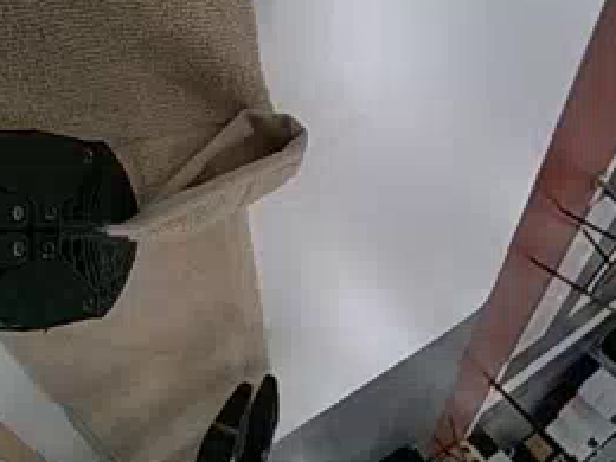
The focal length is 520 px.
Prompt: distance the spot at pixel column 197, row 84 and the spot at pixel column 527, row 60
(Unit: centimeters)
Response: A straight line from the spot at pixel column 197, row 84 to the spot at pixel column 527, row 60 would be 32 centimeters long.

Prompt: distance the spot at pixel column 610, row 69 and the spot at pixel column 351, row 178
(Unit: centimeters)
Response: A straight line from the spot at pixel column 610, row 69 to the spot at pixel column 351, row 178 would be 269 centimeters long.

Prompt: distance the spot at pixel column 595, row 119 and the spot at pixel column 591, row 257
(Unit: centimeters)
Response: A straight line from the spot at pixel column 595, row 119 to the spot at pixel column 591, row 257 would be 197 centimeters long.

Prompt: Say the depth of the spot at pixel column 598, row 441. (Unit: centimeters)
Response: The spot at pixel column 598, row 441 has a depth from the camera of 777 centimeters.

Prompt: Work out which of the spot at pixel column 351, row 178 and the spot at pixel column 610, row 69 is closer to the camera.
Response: Between the spot at pixel column 351, row 178 and the spot at pixel column 610, row 69, the one more in the foreground is the spot at pixel column 351, row 178.

